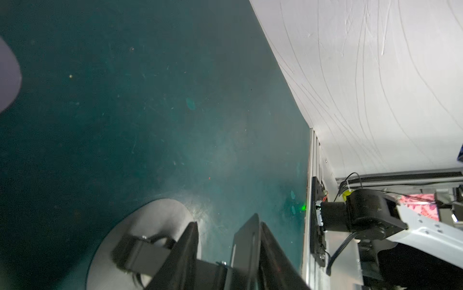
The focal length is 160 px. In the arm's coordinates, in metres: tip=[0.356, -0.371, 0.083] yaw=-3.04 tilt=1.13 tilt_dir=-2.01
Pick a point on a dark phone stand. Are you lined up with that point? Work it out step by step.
Dark phone stand: pixel (152, 258)
Where the gripper would land, going straight down: (167, 227)
Offset right in the picture ≈ -0.019 m
Offset up in the picture ≈ -0.016 m
Picture right, in the arm's axes = (cos(yaw), sin(yaw)) = (cos(-3.04), sin(-3.04)) = (-0.995, -0.101)
Picture up, in the arm's axes = (-sin(yaw), cos(yaw)) = (0.101, -0.995)
Move = offset right × picture right + offset up × picture up = -0.019 × (-0.995, -0.101) + (-0.016) × (0.101, -0.995) = (0.017, 0.018) m
Goal = tip + move = (0.356, -0.371) + (0.017, 0.018) = (0.373, -0.353) m
Distance to move = √(0.017² + 0.018²) = 0.025 m
Lined up (within 0.02 m)? 0.025 ≥ 0.02, so no
